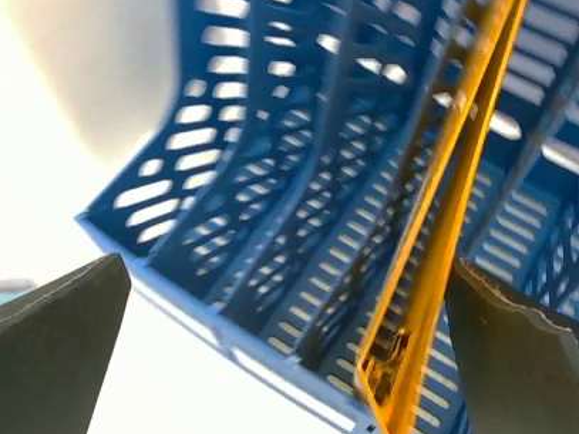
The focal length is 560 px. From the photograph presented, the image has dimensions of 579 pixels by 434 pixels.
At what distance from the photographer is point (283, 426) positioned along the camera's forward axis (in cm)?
40.0

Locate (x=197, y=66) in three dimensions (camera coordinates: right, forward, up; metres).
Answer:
(-0.059, 0.356, 0.096)

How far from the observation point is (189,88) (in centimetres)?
36.7

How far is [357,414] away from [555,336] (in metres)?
0.223

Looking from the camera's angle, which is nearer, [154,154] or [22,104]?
[154,154]

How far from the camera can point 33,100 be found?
41.3 centimetres

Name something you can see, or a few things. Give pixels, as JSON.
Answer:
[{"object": "folder", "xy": [464, 145]}]

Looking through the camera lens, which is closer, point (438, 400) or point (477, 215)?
point (438, 400)

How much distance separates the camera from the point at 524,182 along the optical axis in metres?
0.470

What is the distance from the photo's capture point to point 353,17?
0.267 m

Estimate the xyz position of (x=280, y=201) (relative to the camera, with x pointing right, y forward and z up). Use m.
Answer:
(-0.007, 0.462, 0.013)

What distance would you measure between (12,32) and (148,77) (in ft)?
0.436

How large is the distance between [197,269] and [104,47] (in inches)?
6.96

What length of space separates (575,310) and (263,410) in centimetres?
24.5

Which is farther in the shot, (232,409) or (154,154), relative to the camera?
(232,409)

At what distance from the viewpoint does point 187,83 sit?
1.178ft

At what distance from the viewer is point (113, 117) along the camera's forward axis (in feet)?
1.519

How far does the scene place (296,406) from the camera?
0.406 meters
